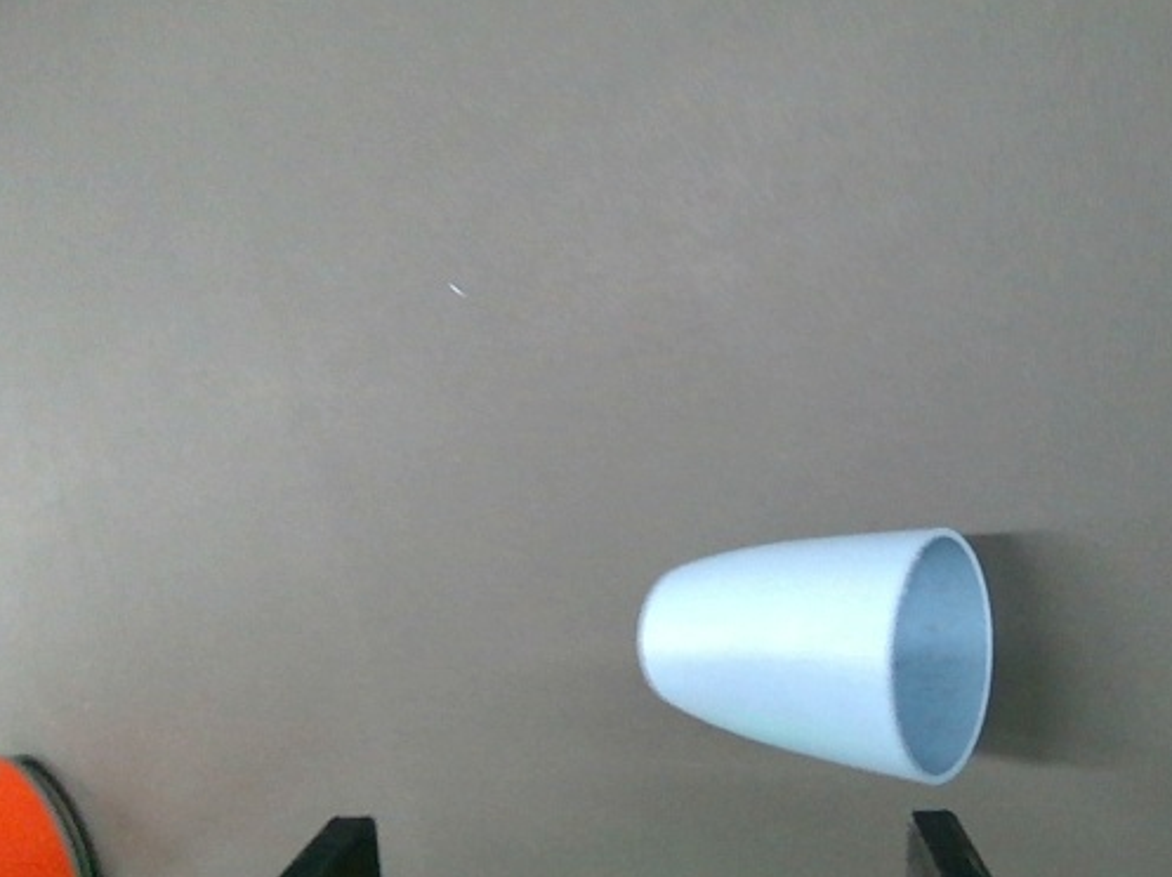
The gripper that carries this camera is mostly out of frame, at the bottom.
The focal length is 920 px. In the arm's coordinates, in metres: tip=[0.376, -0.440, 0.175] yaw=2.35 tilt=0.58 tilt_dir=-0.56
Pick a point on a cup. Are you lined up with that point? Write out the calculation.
Cup: pixel (835, 649)
Going straight down, the gripper lands at: (877, 680)
Offset right in the image ≈ -0.014 m
Offset up in the image ≈ 0.006 m
Image right, in the arm's axes = (cos(yaw), sin(yaw)) = (cos(2.35), sin(2.35)) = (-0.703, 0.711)
Image up, in the arm's axes = (-sin(yaw), cos(yaw)) = (-0.711, -0.703)
Move = offset right × image right + offset up × image up = -0.014 × (-0.703, 0.711) + 0.006 × (-0.711, -0.703) = (0.006, -0.014) m
New position = tip + move = (0.376, -0.440) + (0.006, -0.014) = (0.382, -0.454) m
Length of the move = √(0.006² + (-0.014)²) = 0.015 m
Lined up (within 0.02 m)? 0.015 < 0.02, so yes
